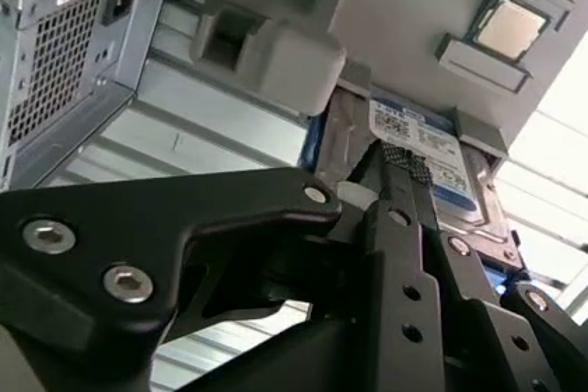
<question>What distance is the square silver processor chip from the camera at?
A: 497 mm
B: 215 mm
C: 327 mm
D: 754 mm</question>
<answer>C</answer>
<question>Tell me if the square silver processor chip is wider than 50 mm.
A: No
B: Yes</question>
<answer>A</answer>
